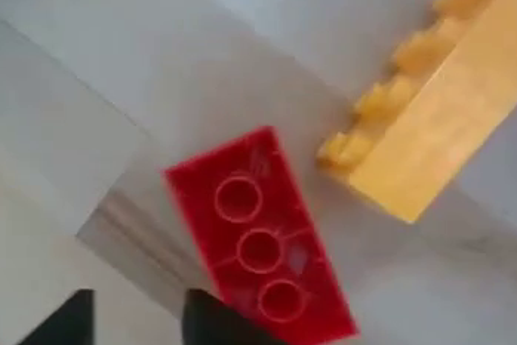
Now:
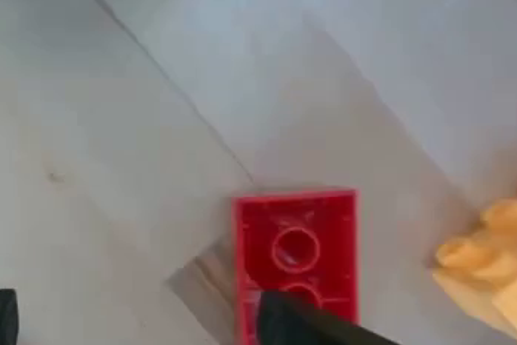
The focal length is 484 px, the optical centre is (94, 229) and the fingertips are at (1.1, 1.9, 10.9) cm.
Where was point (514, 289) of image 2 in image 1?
[366, 167]
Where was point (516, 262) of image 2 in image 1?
[367, 142]
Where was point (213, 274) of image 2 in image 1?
[117, 219]
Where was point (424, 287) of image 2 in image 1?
[325, 188]
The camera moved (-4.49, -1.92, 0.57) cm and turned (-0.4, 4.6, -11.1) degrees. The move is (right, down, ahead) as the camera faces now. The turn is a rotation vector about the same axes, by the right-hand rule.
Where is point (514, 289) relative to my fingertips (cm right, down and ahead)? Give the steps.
Match in image 1: (366, 167)
Lens distortion: small
With the camera's turn undone = (366, 167) rotated by (0.4, -4.6, 11.1) degrees = (324, 214)
Parallax in x = 324 - 514 = -190 px
Pixels from centre = 324 - 94 = 230 px
Depth = (focal length · move right - pixels from centre · move ahead) / parallax = (484 · (-4.49) - 230 · 0.57) / (-190) = (-2173.16 - 131.1) / (-190) = -2304.26 / (-190) = 12.1 cm
Right of the camera ≈ 10.7 cm
Down from the camera ≈ 1.5 cm
From the fingertips = (right, down, depth) - fingertips = (10.7, 1.5, 12.1) - (1.1, 1.9, 10.9) = (9.6, -0.4, 1.2) cm
Between the fingers? no
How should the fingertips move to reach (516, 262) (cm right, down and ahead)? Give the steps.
Match in image 1: (367, 142)
Lens distortion: small
With the camera's turn undone = (367, 142) rotated by (0.4, -4.6, 11.1) degrees = (330, 191)
Parallax in x = 330 - 516 = -186 px
Pixels from centre = 330 - 94 = 236 px
Depth = (focal length · move right - pixels from centre · move ahead) / parallax = (484 · (-4.49) - 236 · 0.57) / (-186) = (-2173.16 - 134.52) / (-186) = -2307.68 / (-186) = 12.4 cm
Right of the camera ≈ 11.0 cm
Down from the camera ≈ 0.9 cm
From the fingertips = (right, down, depth) - fingertips = (11.0, 0.9, 12.4) - (1.1, 1.9, 10.9) = (9.9, -1.0, 1.5) cm
Between the fingers? no
